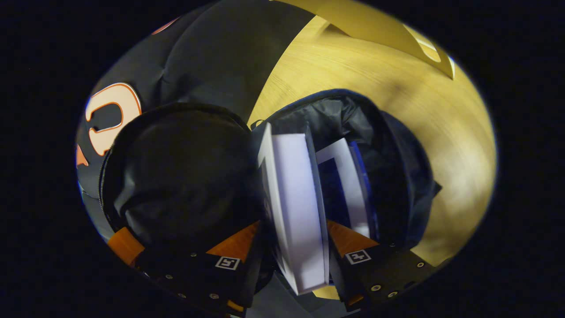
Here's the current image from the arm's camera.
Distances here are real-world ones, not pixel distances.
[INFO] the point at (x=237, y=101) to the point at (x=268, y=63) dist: 6.6 in
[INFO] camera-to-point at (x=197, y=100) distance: 12.3 in
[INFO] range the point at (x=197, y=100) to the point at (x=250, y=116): 8.4 in
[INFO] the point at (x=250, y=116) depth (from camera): 19.1 in
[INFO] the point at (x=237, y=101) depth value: 15.4 in
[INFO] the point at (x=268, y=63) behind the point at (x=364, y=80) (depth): 6.3 in
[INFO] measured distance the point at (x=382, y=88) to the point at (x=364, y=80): 1.3 in
